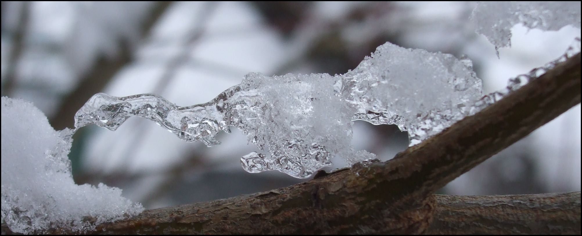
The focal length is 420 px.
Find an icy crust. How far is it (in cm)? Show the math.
Position in the image: (314, 109)
Opposite edges: (78, 127), (479, 92)
Span in pixels = √((479 - 78)² + (127 - 92)²) = 403 px
Real span ≈ 11.0 cm
Distance = focal length × real span / span in pixels = 420 × 11.0 / 403 = 11.5 cm
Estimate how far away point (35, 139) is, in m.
0.11
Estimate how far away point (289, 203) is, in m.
0.10
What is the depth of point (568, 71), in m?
0.08
